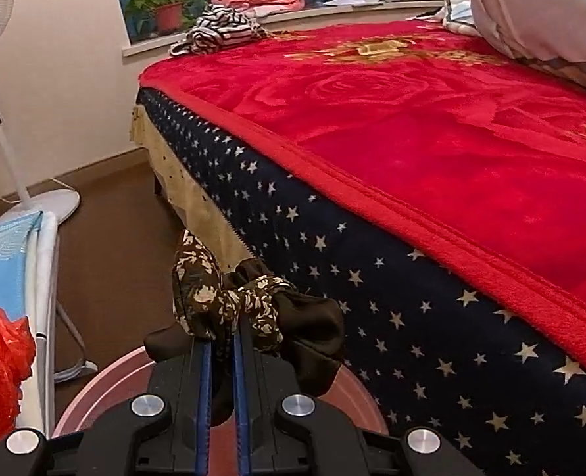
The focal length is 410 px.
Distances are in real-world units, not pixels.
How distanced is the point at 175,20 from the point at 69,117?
0.672 m

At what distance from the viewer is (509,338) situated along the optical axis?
0.501 feet

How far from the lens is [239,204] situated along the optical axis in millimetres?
392

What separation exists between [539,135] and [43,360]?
45.9 cm

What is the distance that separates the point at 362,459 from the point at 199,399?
0.037 meters

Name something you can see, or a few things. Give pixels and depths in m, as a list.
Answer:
- red blanket (484, 166): 0.235 m
- dark floral cloth scrunchie (254, 305): 0.122 m

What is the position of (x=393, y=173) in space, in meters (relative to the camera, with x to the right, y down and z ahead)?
(0.067, -0.042, 0.258)

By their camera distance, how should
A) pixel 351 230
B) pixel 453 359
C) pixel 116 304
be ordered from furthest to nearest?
pixel 116 304, pixel 351 230, pixel 453 359

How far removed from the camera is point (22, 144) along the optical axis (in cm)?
129.7

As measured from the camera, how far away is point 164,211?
50.41 inches

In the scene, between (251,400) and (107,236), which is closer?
(251,400)

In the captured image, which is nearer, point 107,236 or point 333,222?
point 333,222

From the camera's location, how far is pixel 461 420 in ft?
0.588

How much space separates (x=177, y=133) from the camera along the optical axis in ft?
1.940

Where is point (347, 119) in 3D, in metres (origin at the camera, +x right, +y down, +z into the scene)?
(0.049, -0.101, 0.339)

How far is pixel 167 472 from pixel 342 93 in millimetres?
397

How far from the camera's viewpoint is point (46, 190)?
1384 millimetres

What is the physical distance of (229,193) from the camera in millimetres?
412
